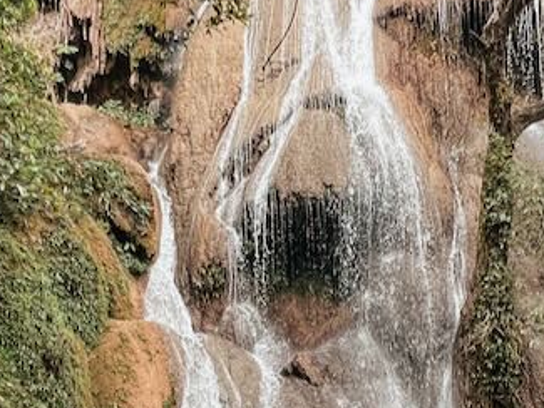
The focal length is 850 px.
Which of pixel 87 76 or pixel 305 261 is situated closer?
pixel 305 261

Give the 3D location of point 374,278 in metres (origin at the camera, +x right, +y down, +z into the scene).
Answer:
(1.75, 1.28, 14.59)

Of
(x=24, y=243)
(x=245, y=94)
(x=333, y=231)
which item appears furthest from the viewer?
(x=245, y=94)

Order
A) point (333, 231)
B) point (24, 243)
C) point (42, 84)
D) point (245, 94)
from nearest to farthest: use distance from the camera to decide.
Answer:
point (42, 84)
point (24, 243)
point (333, 231)
point (245, 94)

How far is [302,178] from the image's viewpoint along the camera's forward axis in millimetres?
14855

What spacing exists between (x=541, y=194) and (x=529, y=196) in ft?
0.72

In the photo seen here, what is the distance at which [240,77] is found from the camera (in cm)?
1792

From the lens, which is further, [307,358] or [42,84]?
[307,358]

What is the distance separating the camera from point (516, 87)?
692 inches

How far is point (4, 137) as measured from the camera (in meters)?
6.54

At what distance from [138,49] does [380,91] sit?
5134 millimetres

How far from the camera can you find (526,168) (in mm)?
13228

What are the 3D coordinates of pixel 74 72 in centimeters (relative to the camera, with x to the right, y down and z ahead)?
(-417, -278, 1790)

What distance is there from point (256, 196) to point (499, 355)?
537 cm

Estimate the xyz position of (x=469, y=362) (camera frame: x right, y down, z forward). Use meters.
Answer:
(2.71, 2.17, 11.65)

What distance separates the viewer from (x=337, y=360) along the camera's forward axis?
13692 millimetres

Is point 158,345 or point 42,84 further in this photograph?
point 158,345

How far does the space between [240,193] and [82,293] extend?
14.7 ft

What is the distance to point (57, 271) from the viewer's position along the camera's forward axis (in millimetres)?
11420

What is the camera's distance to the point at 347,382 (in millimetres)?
13388

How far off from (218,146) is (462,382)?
710 cm

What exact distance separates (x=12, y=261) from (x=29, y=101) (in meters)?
2.90

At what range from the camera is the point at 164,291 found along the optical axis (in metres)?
14.7
